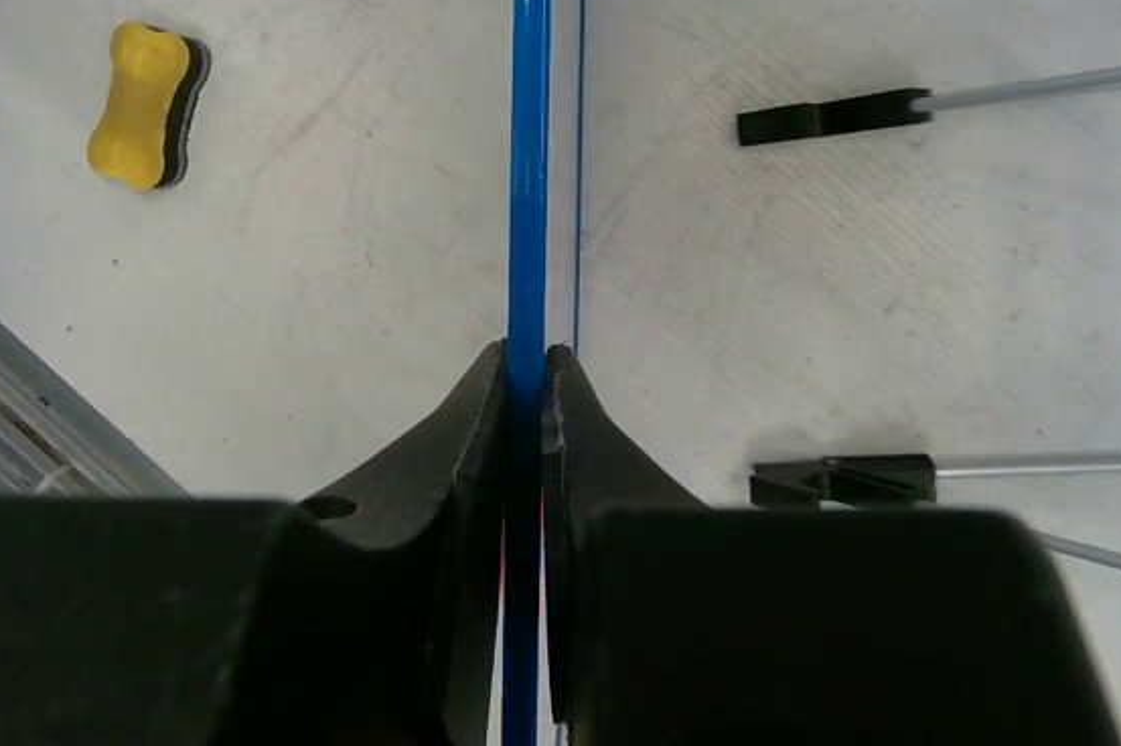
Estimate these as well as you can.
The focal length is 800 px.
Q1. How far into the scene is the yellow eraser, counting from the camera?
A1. about 351 mm

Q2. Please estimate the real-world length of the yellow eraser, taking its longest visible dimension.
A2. about 71 mm

